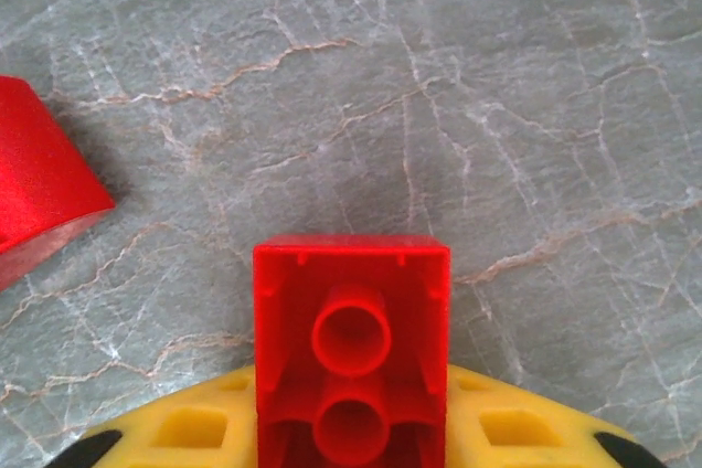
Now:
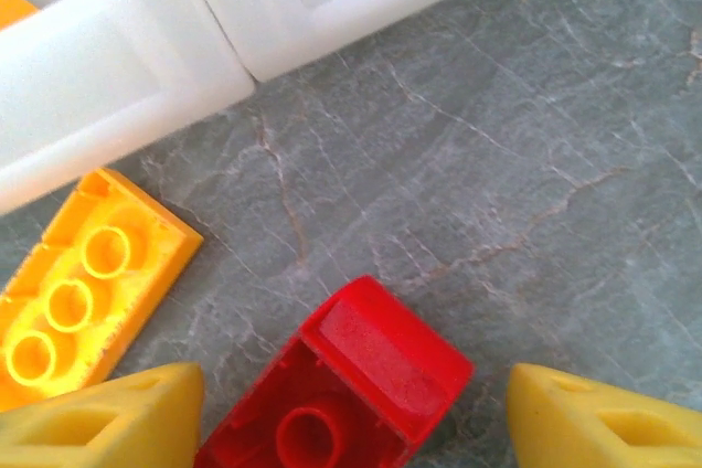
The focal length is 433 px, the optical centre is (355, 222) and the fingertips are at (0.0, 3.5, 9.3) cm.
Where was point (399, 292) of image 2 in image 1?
[70, 112]
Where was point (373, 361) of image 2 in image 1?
out of view
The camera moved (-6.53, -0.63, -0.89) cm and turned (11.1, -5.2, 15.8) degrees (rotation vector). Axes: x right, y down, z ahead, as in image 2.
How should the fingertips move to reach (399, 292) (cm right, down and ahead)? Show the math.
Same point in image 1: (70, 112)
Lens distortion: small
Corrected for the turn = (70, 112) rotated by (-11.1, 5.2, -15.8) degrees = (120, 271)
Parallax in x = 120 - 399 = -279 px
Pixels from centre = 120 - 355 = -235 px
Depth = (focal length * move right - pixels from centre * move ahead) / parallax = (433 * (-6.53) - (-235) * (-0.89)) / (-279) = (-2827.49 - 209.15) / (-279) = -3036.64 / (-279) = 10.9 cm
Right of the camera = (x - centre x) * depth / focal length = (399 - 355) * 10.9 / 433 = 1.1 cm
Down from the camera = (y - centre y) * depth / focal length = (292 - 222) * 10.9 / 433 = 1.8 cm
From the fingertips = (right, down, depth) - fingertips = (1.1, 1.8, 10.9) - (0.0, 3.5, 9.3) = (1.1, -1.7, 1.6) cm
If I closed now, would that point be between the fingertips? no
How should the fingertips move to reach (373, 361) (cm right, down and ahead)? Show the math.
Same point in image 1: out of view, so can't triangulate
Depth ~ 8.2 cm
Right of the camera = (x - centre x) * depth / focal length = (373 - 355) * 8.2 / 433 = 0.3 cm
Down from the camera = (y - centre y) * depth / focal length = (361 - 222) * 8.2 / 433 = 2.6 cm
From the fingertips = (right, down, depth) - fingertips = (0.3, 2.6, 8.2) - (0.0, 3.5, 9.3) = (0.3, -0.9, -1.1) cm
If I closed now, would that point be between the fingertips? maybe
